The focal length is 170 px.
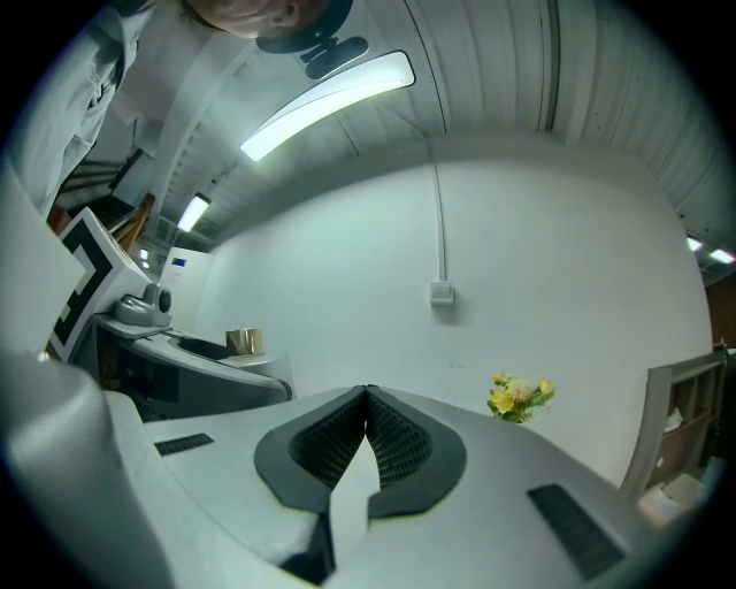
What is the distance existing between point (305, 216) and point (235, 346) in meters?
1.34

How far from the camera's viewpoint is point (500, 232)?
0.63 meters

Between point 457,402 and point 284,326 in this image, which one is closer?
point 457,402

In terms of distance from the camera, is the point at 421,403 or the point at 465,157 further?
the point at 465,157

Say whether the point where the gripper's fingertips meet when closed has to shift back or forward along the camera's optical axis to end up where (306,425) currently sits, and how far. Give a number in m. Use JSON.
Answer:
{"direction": "back", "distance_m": 0.046}

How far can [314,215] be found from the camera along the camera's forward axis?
1.19m

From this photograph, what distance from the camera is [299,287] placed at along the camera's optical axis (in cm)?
100.8

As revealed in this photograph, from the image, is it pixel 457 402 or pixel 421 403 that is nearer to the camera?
pixel 421 403

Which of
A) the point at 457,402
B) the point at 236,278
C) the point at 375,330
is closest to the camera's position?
the point at 457,402

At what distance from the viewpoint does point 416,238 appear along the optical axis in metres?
0.79

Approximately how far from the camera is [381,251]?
2.769 feet

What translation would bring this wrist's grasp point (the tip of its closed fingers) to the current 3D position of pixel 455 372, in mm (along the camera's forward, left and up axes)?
(447, -312, -230)

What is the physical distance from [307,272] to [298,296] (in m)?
0.16

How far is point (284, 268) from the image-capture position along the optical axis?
113.3 centimetres

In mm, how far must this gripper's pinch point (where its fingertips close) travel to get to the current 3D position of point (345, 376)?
699

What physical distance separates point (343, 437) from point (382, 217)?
968 millimetres

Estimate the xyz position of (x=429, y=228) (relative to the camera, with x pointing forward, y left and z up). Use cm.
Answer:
(77.6, -28.1, 30.4)

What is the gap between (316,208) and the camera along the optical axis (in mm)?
1204

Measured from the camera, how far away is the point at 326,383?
748 millimetres

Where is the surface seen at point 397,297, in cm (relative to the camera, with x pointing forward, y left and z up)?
(73.7, -11.6, -2.1)

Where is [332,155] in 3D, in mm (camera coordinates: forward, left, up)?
(1258, 318, 1170)

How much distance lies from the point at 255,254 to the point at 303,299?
0.87 meters

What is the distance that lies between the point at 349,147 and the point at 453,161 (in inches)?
33.38

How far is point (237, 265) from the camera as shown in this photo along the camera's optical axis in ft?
5.02

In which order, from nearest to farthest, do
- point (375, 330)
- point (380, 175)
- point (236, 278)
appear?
1. point (375, 330)
2. point (380, 175)
3. point (236, 278)

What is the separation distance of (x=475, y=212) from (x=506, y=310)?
18.43 inches

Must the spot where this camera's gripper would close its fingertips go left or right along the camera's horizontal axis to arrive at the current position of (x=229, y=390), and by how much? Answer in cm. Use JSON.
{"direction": "left", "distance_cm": 6.4}
